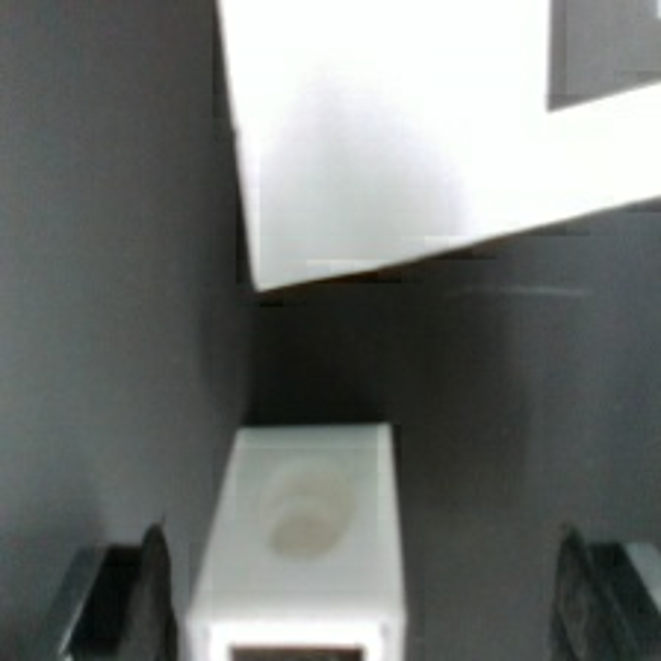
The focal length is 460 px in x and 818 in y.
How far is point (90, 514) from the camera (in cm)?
10.0
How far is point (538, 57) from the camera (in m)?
0.08
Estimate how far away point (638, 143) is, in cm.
8.1
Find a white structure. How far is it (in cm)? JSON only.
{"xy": [305, 553], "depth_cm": 7.6}
